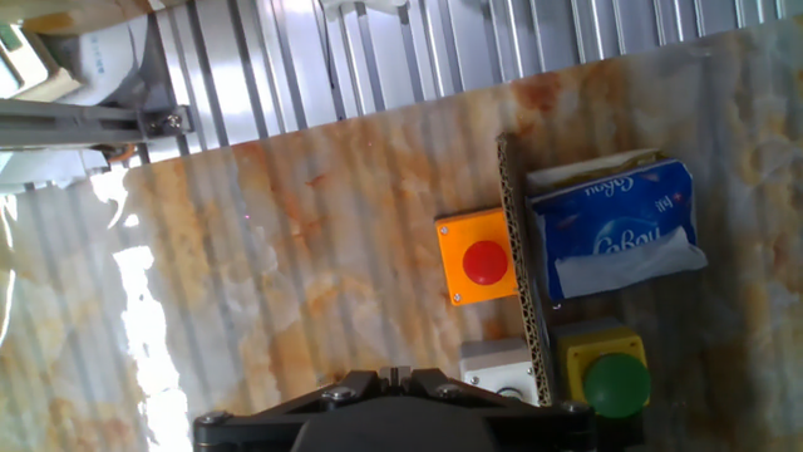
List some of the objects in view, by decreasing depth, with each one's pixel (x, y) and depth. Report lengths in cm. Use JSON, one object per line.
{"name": "yellow box with green button", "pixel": [604, 364], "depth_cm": 51.4}
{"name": "orange box with red button", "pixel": [474, 247], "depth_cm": 49.8}
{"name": "blue tissue pack", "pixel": [619, 230], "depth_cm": 49.5}

